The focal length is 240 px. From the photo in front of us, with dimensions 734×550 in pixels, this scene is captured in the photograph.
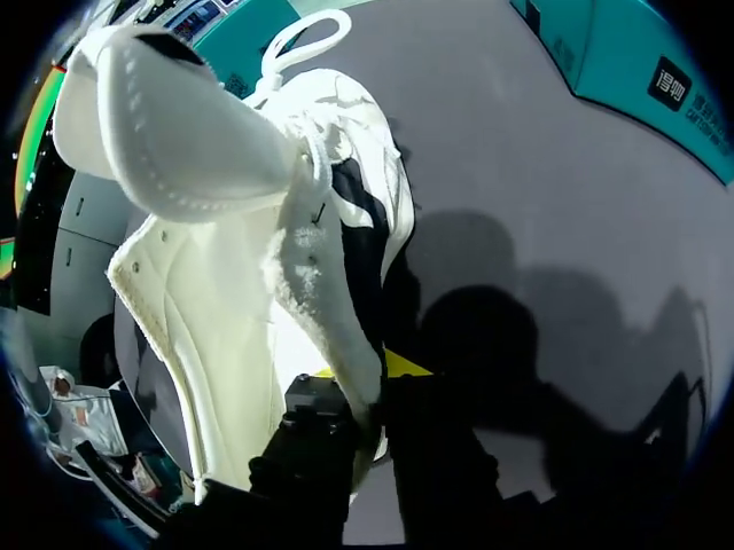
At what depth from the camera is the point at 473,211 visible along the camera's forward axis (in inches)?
5.62

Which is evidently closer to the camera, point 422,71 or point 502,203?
point 502,203

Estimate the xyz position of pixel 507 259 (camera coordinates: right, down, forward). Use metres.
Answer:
(0.081, -0.002, 0.130)

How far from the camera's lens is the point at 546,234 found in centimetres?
12.3

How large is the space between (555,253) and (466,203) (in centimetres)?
6.7

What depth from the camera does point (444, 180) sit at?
0.502ft

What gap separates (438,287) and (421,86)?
0.178m

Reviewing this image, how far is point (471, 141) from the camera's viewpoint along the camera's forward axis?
151 mm

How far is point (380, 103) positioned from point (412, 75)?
0.050m

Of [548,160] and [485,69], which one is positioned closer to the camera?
[548,160]

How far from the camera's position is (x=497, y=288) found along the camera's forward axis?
130 mm

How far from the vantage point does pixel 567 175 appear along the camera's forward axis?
121 mm

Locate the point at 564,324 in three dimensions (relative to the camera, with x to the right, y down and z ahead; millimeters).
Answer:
(116, 37, 109)

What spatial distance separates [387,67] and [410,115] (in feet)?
0.294

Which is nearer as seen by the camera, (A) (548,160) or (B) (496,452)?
(B) (496,452)

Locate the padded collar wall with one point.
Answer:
[334, 332]

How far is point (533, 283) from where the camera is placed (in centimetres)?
12.2

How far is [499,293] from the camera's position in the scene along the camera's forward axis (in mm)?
129
